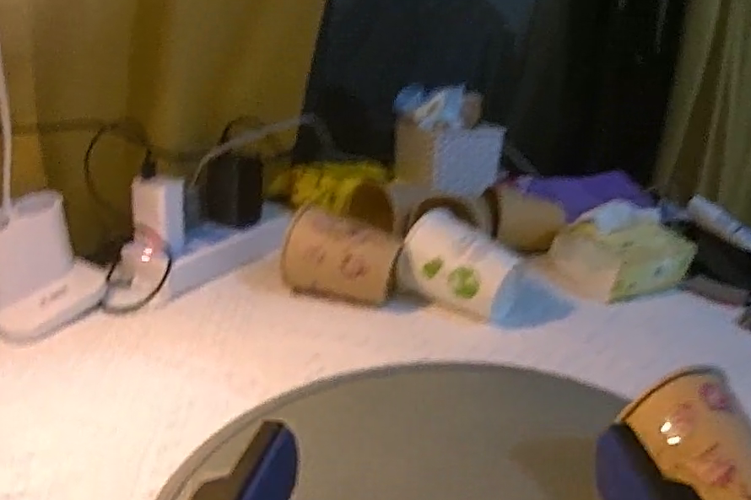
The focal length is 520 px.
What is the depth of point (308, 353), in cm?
32.9
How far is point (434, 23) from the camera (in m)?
0.739
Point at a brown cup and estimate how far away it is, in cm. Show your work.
Position in the image: (335, 256)
Edge pixels: (284, 243), (395, 266)
Size in pixels = √((395 − 284)² + (266 − 243)²) = 113 px
Real size ≈ 8.6 cm
Distance from the camera = focal length × real size ÷ size in pixels = 520 × 8.6 ÷ 113 = 39.6 cm
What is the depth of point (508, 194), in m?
0.508
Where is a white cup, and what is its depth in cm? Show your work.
Position in the image: (452, 264)
Edge pixels: (406, 239), (516, 292)
Size in pixels = √((516 − 406)² + (292 − 239)²) = 122 px
Real size ≈ 9.2 cm
Distance from the camera = focal length × real size ÷ size in pixels = 520 × 9.2 ÷ 122 = 39.2 cm
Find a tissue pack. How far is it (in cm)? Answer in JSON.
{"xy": [635, 260], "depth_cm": 44.3}
